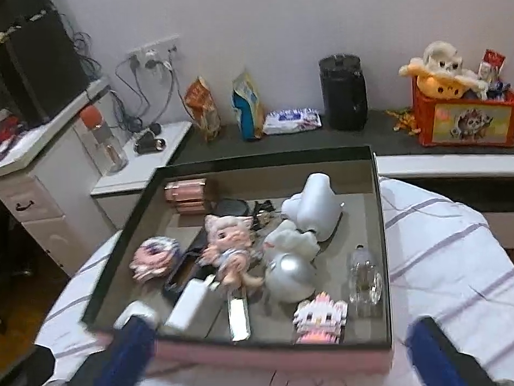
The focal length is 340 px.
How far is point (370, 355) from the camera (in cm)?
22.2
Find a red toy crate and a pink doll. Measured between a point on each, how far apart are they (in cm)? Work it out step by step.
Red toy crate: at (465, 121), depth ~ 84.0 cm
Pink doll: at (229, 237), depth ~ 31.8 cm
Offset across the image ~ 67.4 cm
Depth offset = 84.0 - 31.8 = 52.2 cm
Straight-line distance = sqrt(offset across the image**2 + depth offset**2) = sqrt(67.4**2 + 52.2**2) = 85.3 cm
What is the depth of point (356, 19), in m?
0.89
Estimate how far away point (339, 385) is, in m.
0.25
